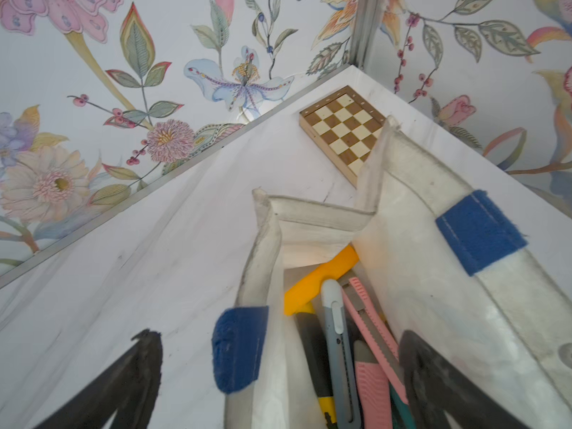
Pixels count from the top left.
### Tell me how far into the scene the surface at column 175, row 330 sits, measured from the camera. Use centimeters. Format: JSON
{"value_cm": 34.2}

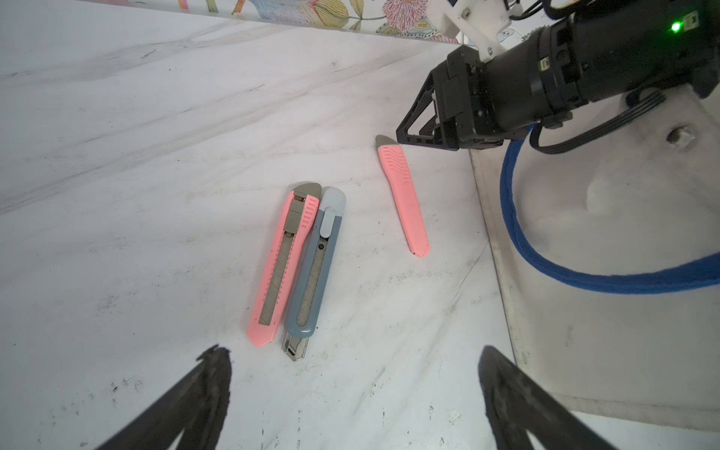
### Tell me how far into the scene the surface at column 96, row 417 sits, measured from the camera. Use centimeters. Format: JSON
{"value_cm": 17.6}

